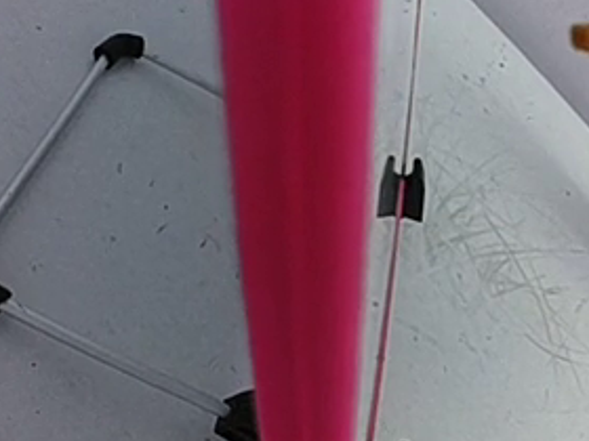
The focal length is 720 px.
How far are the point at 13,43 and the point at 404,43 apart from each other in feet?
1.002

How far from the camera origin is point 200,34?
1.196ft

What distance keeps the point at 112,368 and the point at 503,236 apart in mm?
277

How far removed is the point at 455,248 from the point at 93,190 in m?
0.207

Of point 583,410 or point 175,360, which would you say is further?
point 583,410

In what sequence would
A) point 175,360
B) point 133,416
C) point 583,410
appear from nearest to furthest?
point 133,416
point 175,360
point 583,410

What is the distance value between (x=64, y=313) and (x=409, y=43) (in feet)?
1.182

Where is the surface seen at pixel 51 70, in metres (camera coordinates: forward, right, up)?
(0.285, -0.103, 0.062)

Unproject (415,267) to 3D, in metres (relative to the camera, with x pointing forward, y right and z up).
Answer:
(0.356, 0.061, -0.024)

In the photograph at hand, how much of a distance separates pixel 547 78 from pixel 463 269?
392 millimetres

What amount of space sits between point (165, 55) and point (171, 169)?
0.231 feet

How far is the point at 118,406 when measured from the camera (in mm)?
222

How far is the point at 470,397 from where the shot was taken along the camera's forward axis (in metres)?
0.323

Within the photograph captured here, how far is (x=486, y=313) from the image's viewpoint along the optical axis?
371 millimetres

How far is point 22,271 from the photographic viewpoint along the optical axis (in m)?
0.228

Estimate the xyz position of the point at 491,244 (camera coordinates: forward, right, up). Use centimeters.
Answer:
(41.3, 11.6, -1.5)

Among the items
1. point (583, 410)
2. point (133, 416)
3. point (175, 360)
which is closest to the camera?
point (133, 416)

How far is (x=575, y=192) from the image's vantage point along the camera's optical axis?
0.542 meters

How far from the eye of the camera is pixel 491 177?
465mm

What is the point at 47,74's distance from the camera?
0.930 feet

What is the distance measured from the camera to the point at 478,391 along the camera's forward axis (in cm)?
33.0
